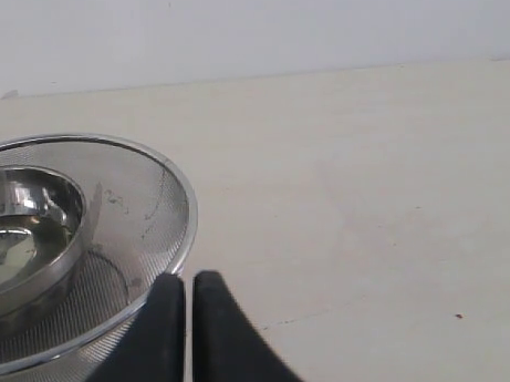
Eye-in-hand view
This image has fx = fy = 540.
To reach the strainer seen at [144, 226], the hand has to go left.
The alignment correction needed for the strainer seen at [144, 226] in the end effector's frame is 3.1 centimetres left and 11.3 centimetres down.
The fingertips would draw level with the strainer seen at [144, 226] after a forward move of 26.2 centimetres.
